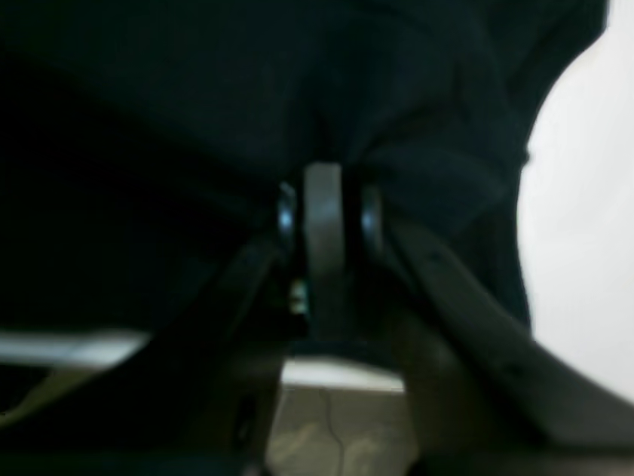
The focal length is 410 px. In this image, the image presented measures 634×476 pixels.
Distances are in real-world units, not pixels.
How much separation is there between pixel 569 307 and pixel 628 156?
9.1 centimetres

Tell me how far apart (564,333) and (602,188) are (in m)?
0.084

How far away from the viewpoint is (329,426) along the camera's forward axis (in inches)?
41.82

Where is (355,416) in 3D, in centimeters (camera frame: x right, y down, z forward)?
(10.1, 46.2, 107.8)

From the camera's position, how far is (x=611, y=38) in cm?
19.9

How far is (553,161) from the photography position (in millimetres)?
204

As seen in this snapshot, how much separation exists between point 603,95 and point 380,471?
3.847 ft

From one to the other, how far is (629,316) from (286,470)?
3.303 ft

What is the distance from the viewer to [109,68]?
139mm

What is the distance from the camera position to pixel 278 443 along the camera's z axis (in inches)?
40.67

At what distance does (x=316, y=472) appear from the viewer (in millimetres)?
1078

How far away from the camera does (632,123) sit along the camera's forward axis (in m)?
0.214

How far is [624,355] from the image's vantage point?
245mm

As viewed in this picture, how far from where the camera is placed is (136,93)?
141mm

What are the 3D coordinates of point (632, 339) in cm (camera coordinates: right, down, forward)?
(19.7, 6.3, 24.5)

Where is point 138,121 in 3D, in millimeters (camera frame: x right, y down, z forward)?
(-60, -39, 142)
